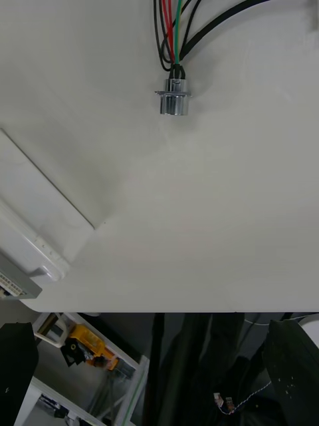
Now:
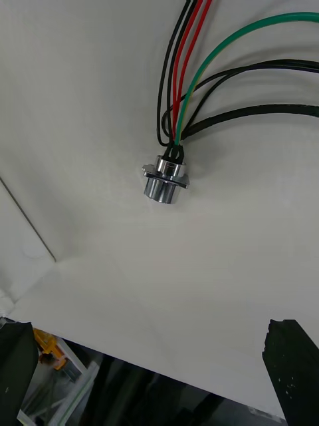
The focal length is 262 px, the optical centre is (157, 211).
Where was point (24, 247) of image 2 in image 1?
[65, 220]
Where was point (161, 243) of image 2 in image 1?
[182, 170]
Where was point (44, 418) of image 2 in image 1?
[110, 417]
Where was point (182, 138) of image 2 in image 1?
[180, 59]
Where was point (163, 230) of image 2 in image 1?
[182, 156]
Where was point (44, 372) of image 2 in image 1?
[100, 375]
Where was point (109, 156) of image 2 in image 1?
[124, 102]
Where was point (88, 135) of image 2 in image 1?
[102, 89]
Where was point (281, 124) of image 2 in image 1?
[256, 16]
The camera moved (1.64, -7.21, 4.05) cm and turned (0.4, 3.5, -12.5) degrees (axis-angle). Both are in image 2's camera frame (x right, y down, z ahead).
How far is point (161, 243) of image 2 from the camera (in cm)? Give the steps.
Same point in image 1: (182, 170)
Lens distortion: small
Corrected for the turn = (182, 170) rotated by (-0.4, -3.5, 12.5) degrees = (174, 177)
Disparity in y = 177 - 243 = -66 px
Pixels from centre = 177 - 211 = -34 px
Depth = (focal length * move down - pixels from centre * move ahead) / disparity = (262 * (-7.21) - (-34) * 4.05) / (-66) = (-1889.02 - (-137.7)) / (-66) = -1751.32 / (-66) = 26.5 cm
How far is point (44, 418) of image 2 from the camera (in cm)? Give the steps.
Same point in image 1: (110, 417)
Lens distortion: small
Corrected for the turn = (110, 417) rotated by (-0.4, -3.5, 12.5) degrees = (48, 407)
Disparity in y = 407 - 418 = -11 px
Pixels from centre = 407 - 211 = 196 px
Depth = (focal length * move down - pixels from centre * move ahead) / disparity = (262 * (-7.21) - 196 * 4.05) / (-11) = (-1889.02 - 793.8) / (-11) = -2682.82 / (-11) = 243.9 cm
